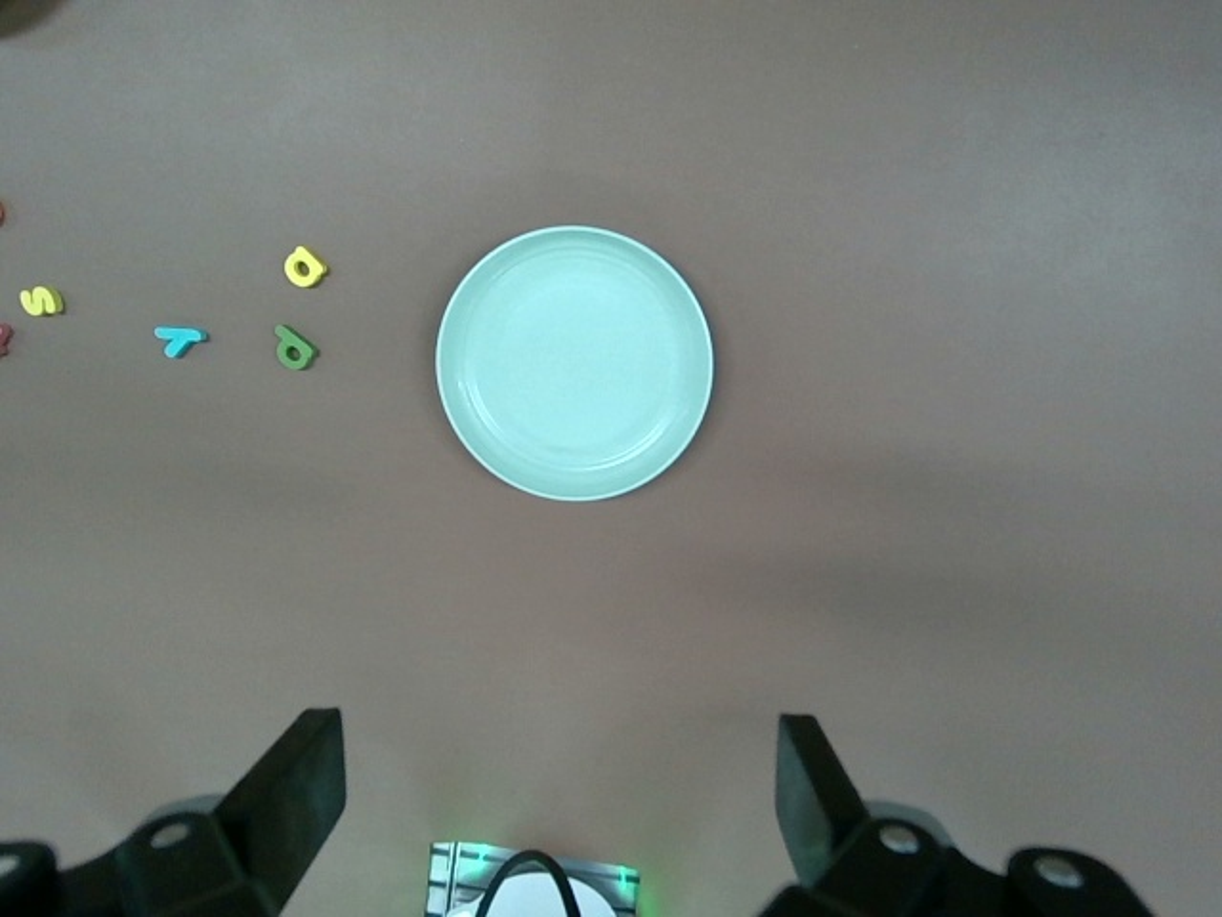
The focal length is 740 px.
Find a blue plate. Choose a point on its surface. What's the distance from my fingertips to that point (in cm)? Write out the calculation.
Where the fingertips would meet: at (567, 730), depth ≈ 16.4 cm
Blue plate: at (575, 348), depth ≈ 54.8 cm
Forward = object depth − fingertip depth = 54.8 − 16.4 = 38.4 cm
Right of the fingertips ≈ -1.9 cm
Down from the fingertips ≈ -14.3 cm
Straight-line distance = √(forward² + right² + down²) = √(38.4² + (-1.9)² + (-14.3)²) = 41.0 cm
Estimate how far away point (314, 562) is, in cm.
60.9
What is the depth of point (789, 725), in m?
0.14
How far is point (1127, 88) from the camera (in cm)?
49.6
